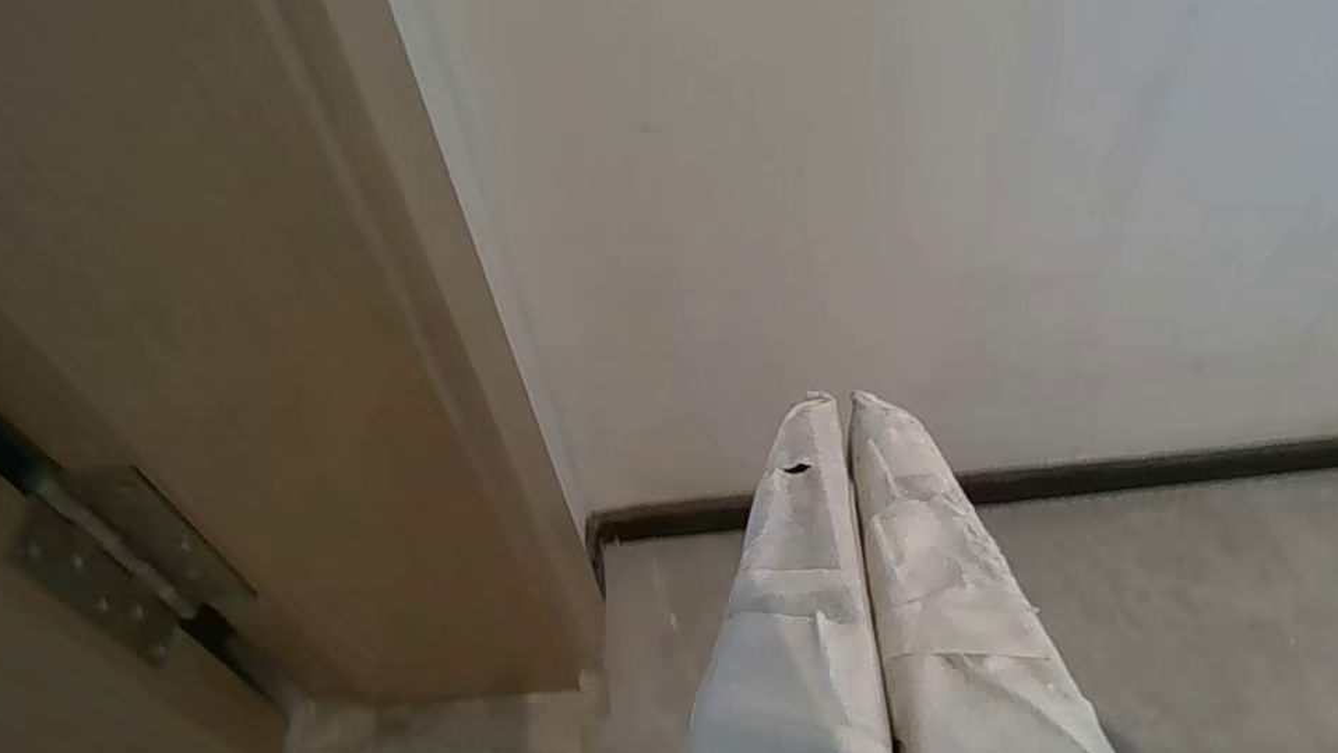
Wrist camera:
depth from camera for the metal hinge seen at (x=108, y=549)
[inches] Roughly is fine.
About 23 in
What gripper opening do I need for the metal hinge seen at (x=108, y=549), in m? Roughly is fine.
About 0.08 m
